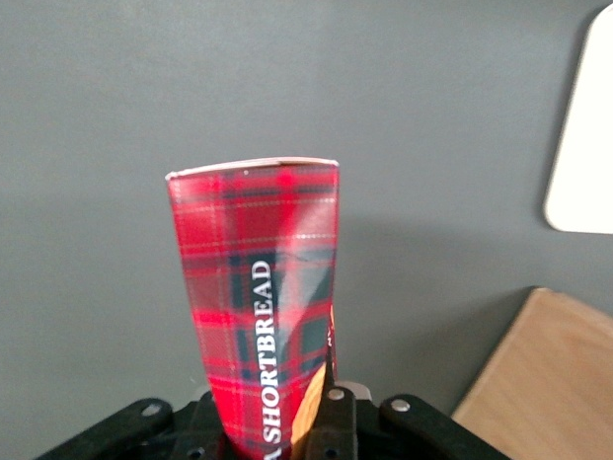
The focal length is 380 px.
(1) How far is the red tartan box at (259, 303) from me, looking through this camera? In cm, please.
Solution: 9.3 centimetres
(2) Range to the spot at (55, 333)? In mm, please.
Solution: 527 millimetres
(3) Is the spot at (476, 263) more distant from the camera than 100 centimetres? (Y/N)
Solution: N
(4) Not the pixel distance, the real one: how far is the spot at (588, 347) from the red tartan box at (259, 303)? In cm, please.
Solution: 47.0 centimetres
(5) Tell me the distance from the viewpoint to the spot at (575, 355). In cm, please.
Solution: 42.5 centimetres
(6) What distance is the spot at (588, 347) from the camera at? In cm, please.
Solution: 41.4 centimetres
